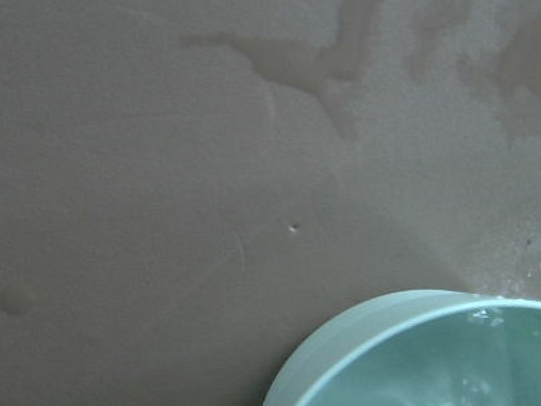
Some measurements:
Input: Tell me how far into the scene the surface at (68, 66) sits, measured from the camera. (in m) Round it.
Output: 0.16
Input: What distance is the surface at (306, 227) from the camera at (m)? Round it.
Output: 0.18
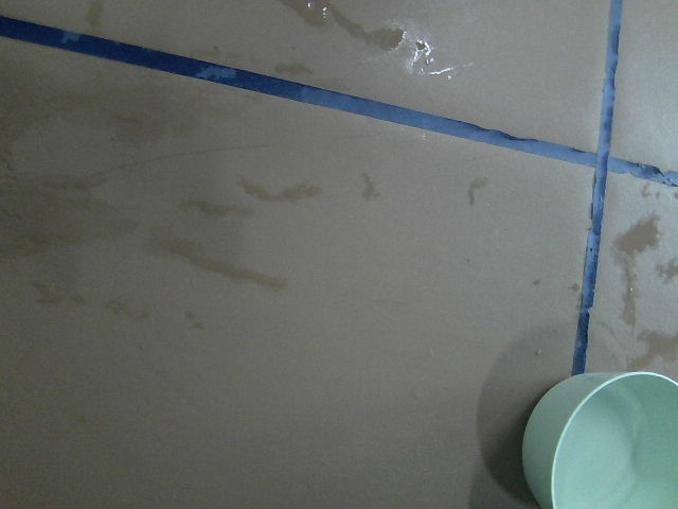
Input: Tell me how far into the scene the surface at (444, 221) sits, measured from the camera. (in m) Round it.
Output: 0.31
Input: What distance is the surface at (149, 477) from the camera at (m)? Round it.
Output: 0.26
